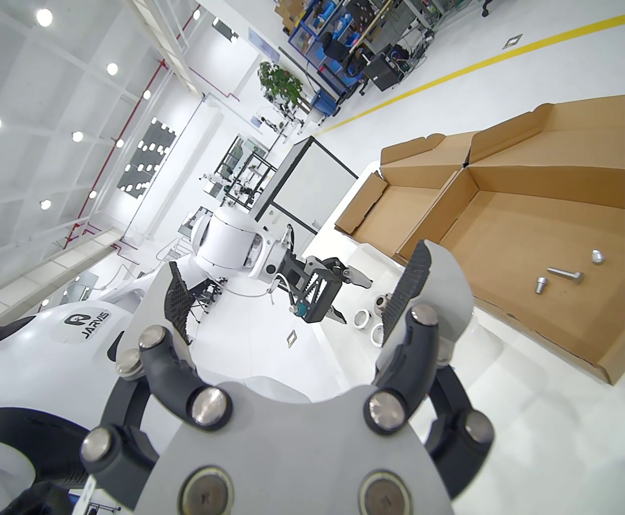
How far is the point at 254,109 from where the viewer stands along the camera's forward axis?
529.0 cm

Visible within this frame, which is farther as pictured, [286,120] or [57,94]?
[286,120]

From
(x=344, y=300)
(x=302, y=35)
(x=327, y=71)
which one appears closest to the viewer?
(x=344, y=300)

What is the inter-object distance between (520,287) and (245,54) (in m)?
6.515

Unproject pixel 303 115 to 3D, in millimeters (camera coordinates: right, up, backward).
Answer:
(57, 3174, -5334)

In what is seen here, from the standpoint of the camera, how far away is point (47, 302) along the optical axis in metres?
4.643

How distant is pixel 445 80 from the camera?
2.261 m

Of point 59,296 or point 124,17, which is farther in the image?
point 59,296

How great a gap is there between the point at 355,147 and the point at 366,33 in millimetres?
1664

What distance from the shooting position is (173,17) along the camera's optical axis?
379.1 centimetres

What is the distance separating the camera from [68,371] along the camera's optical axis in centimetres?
30.3

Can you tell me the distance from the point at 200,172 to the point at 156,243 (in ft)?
7.075

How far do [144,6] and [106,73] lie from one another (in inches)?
53.37

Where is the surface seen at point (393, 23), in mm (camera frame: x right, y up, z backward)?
(1428, 3499, -3290)

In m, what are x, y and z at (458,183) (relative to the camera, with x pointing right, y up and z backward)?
(0.309, 0.135, -0.441)

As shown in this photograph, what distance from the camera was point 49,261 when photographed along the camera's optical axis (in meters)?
4.612

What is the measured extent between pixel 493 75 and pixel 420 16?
2469 mm

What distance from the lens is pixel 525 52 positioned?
1.484 meters

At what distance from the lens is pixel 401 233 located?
1.904 ft

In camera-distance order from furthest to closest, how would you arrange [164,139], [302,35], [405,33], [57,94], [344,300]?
[164,139], [302,35], [405,33], [57,94], [344,300]

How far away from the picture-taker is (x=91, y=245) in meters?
5.301

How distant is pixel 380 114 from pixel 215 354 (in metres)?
4.294

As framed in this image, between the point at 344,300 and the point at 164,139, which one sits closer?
the point at 344,300
